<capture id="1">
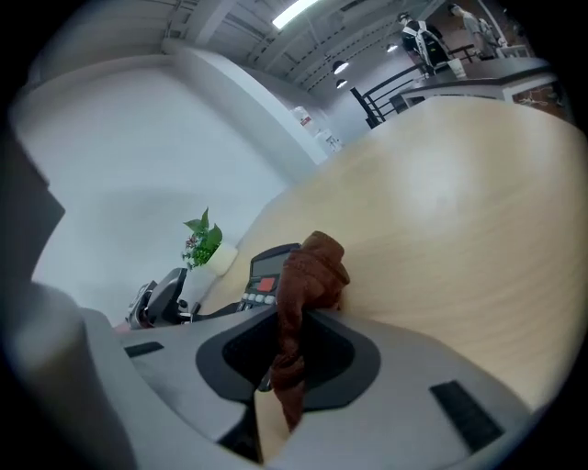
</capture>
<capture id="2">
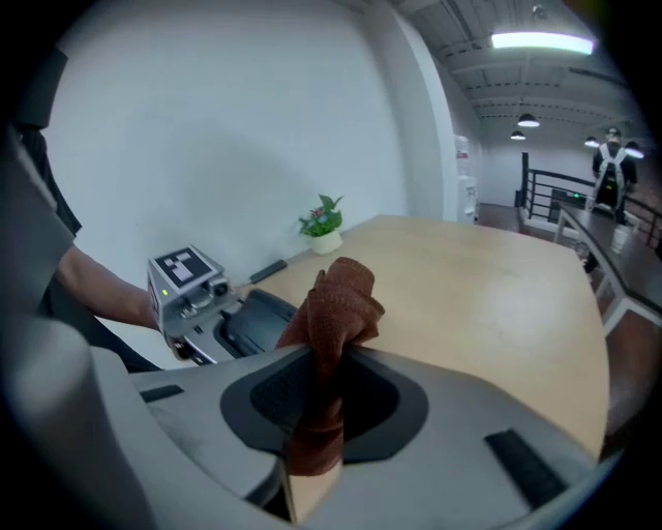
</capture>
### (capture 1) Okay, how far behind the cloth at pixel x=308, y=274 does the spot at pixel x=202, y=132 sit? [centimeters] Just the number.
62.0

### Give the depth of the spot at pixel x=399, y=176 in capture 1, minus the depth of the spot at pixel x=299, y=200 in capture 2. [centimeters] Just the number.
-47.7

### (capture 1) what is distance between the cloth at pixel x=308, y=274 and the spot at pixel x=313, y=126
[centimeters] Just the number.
207.1

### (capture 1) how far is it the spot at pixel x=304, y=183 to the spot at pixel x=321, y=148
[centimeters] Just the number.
121.2

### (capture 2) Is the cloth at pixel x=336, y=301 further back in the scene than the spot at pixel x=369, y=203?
Nope.

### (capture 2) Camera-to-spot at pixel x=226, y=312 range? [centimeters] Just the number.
16.7

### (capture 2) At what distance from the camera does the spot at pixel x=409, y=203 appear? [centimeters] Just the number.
116.2

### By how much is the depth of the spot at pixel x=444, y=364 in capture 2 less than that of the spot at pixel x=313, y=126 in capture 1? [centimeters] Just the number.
138.4

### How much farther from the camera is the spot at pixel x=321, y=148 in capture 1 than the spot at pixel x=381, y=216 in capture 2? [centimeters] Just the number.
53.5

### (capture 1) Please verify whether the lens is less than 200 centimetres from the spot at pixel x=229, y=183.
Yep.

